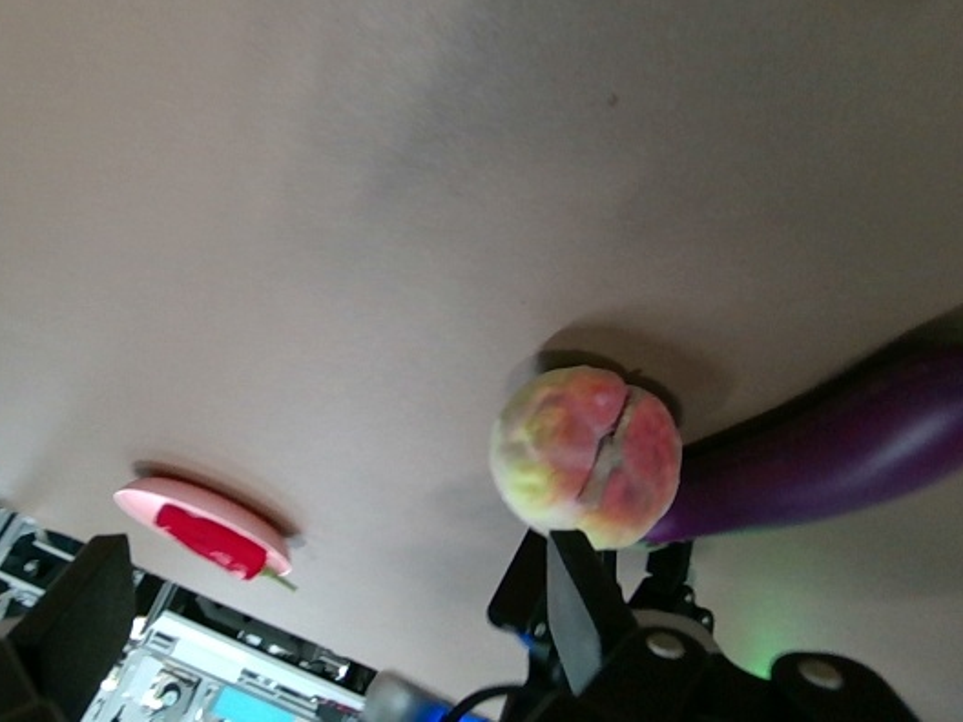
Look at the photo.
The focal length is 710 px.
### What lateral offset do the fingertips have to make up to be aligned with the peach located at <588, 449>? Roughly is fine.
right 9 cm

### How far to go forward till I'm level with the peach located at <588, 449>? Roughly is fine.
12 cm

